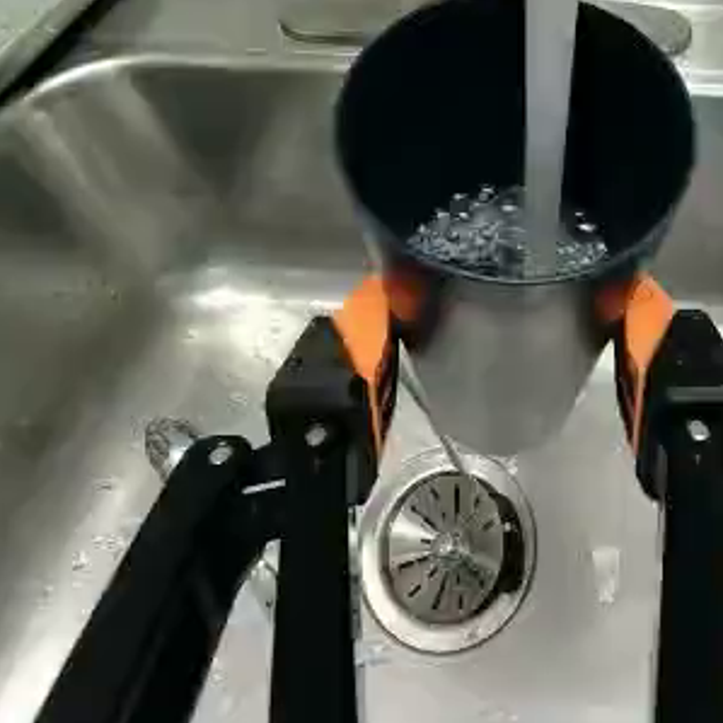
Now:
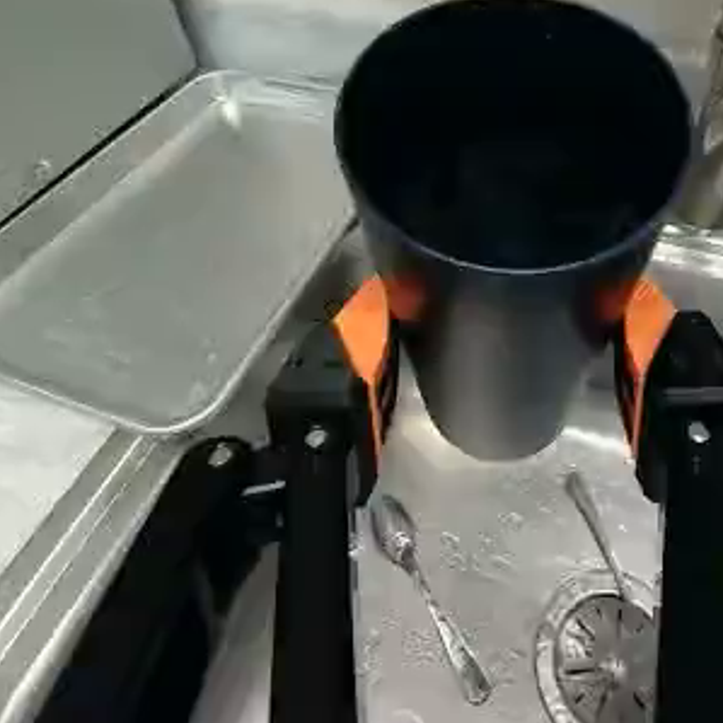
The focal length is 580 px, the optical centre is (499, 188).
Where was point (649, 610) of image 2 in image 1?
[489, 479]
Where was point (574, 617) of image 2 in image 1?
[407, 502]
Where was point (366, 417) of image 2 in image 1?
on the gripper
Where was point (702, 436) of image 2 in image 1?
on the gripper
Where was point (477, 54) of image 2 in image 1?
moved
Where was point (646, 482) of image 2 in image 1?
on the gripper
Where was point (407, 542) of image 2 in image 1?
hidden
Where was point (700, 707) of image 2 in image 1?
on the gripper
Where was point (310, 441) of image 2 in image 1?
on the gripper
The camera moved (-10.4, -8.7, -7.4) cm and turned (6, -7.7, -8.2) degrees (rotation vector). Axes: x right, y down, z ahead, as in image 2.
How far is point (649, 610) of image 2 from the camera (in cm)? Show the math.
Match in image 1: (489, 479)
Lens distortion: small
Corrected for the turn = (489, 479) rotated by (-6, 7.7, 8.2) degrees = (520, 561)
Disparity in x = 520 - 649 = -129 px
Pixels from centre = 520 - 499 = 21 px
Depth = (focal length * move right - pixels from centre * move ahead) / disparity = (580 * (-10.4) - 21 * (-7.4)) / (-129) = (-6032 - (-155.4)) / (-129) = -5876.6 / (-129) = 45.6 cm
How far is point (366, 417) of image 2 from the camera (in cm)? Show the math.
Match in image 1: it moves with the camera, so can't triangulate
Estimated depth: about 13.6 cm
